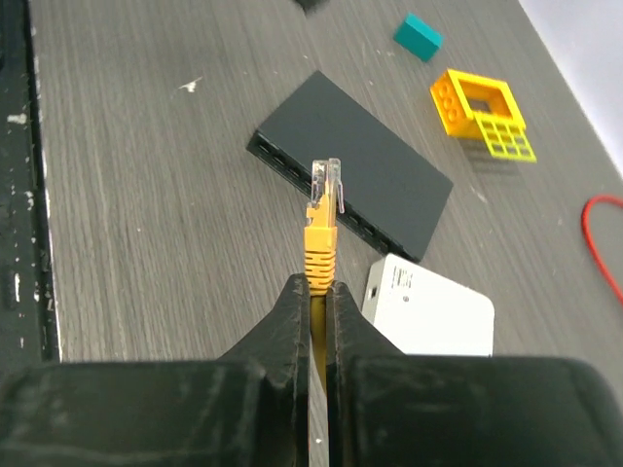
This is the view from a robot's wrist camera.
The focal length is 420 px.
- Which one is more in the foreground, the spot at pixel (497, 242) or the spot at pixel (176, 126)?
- The spot at pixel (176, 126)
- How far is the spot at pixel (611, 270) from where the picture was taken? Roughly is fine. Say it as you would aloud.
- Forty-seven centimetres
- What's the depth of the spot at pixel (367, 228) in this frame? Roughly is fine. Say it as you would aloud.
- Thirty-two centimetres
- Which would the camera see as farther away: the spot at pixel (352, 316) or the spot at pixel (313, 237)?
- The spot at pixel (313, 237)
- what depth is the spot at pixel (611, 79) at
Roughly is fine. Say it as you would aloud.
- Sixty-one centimetres
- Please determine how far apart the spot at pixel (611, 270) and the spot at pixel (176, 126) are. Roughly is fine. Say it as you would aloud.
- Forty-nine centimetres
